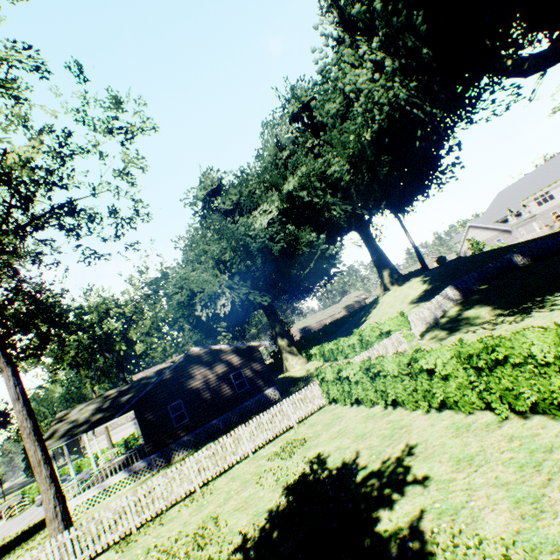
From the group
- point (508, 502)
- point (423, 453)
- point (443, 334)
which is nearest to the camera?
point (508, 502)

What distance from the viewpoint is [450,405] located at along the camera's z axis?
8047mm

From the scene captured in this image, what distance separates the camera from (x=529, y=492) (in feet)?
15.4

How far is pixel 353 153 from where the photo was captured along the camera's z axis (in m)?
26.0

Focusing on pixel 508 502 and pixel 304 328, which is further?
pixel 304 328

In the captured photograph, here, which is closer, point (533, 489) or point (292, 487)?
point (533, 489)

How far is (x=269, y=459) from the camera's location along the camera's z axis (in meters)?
11.4

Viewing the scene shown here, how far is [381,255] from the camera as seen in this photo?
38438 mm

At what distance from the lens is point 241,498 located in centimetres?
940

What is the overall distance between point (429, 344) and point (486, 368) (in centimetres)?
1081

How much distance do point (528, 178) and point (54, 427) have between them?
3160 inches

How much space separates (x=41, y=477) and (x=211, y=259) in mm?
22321

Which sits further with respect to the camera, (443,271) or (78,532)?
(443,271)

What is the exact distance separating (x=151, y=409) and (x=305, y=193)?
2258cm

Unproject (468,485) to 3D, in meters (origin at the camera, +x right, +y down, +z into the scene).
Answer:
(3.65, 3.97, 5.42)

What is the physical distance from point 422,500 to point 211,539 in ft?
19.5

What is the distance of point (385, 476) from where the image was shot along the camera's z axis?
6887 millimetres

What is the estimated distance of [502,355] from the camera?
621cm

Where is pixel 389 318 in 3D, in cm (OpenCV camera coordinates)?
(741, 263, 1891)

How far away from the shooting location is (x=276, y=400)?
23156 millimetres

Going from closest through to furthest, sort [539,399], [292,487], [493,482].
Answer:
[493,482]
[539,399]
[292,487]

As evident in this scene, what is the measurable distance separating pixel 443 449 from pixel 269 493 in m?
5.40

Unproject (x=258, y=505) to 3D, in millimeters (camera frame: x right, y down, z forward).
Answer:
(-645, 6777, 8422)
